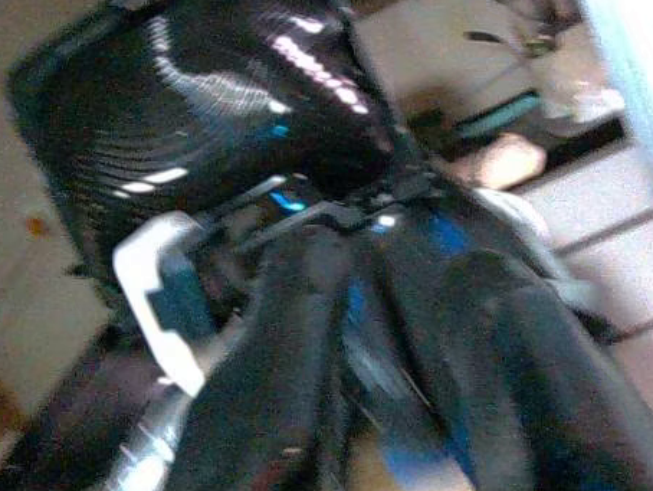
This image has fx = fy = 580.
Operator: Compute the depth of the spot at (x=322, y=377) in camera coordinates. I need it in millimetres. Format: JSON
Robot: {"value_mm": 67}
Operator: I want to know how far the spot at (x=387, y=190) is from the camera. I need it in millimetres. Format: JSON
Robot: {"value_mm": 774}
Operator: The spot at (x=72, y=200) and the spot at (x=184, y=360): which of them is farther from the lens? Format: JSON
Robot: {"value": "spot at (x=72, y=200)"}
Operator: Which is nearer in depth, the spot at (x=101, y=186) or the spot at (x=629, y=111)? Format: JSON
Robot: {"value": "spot at (x=629, y=111)"}
